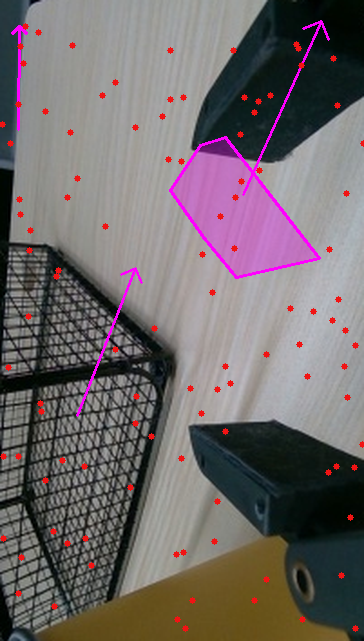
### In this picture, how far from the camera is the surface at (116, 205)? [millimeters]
around 275 mm

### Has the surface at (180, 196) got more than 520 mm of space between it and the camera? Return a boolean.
false

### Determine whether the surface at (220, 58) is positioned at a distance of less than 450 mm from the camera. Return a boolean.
true

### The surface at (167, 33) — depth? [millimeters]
around 221 mm

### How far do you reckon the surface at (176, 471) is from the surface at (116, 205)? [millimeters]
around 180 mm

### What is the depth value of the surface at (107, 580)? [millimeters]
around 317 mm

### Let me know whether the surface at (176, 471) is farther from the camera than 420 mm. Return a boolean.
false

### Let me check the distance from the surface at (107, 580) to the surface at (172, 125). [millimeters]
around 341 mm

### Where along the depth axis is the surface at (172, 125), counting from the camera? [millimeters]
around 221 mm

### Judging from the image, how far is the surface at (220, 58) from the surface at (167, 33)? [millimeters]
around 53 mm

